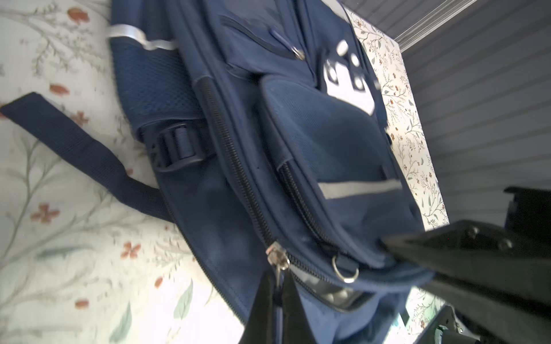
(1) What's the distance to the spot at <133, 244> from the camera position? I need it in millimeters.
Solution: 168 mm
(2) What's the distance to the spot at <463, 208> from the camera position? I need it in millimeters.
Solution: 586 mm
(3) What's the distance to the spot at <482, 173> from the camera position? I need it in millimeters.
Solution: 547 mm
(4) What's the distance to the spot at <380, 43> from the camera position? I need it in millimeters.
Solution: 564 mm
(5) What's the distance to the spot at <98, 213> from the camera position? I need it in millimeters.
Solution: 160 mm
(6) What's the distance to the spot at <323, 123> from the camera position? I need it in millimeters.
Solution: 148 mm
